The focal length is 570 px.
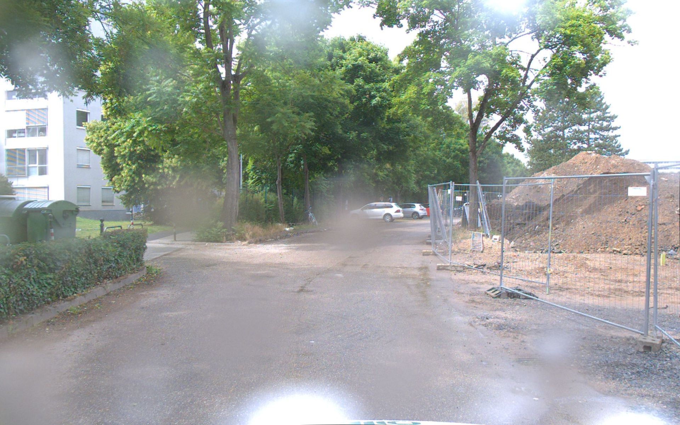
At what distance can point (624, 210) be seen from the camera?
17744 mm

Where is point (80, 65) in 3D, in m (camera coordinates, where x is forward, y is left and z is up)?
(9.40, 4.36, 2.25)

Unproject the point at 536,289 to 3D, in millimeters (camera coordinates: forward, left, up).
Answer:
(10671, -3563, -1437)

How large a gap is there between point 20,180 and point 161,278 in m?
43.7

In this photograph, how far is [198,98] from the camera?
1987cm

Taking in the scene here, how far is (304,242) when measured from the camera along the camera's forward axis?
21.2 m

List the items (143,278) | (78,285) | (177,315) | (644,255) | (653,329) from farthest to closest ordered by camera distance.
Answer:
(644,255) → (143,278) → (78,285) → (177,315) → (653,329)

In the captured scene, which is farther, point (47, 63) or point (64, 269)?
point (47, 63)

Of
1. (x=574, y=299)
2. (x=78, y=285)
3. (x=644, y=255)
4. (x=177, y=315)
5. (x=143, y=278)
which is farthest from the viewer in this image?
(x=644, y=255)

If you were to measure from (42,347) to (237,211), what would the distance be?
14.9 meters

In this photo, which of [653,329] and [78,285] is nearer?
[653,329]

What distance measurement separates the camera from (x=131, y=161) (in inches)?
1341

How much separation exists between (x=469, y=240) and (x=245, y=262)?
8.33 metres

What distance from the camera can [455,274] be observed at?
1260cm

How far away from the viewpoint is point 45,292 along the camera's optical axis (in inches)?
290

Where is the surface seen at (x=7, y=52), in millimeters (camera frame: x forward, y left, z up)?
(6775, 4000, 1765)

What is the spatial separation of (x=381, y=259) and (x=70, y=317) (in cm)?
944

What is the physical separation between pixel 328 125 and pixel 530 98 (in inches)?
337

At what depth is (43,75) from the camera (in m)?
8.79

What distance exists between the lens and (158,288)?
10088mm

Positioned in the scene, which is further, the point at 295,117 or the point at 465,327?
the point at 295,117

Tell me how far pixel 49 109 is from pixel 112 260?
141ft

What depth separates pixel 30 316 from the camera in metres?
6.87
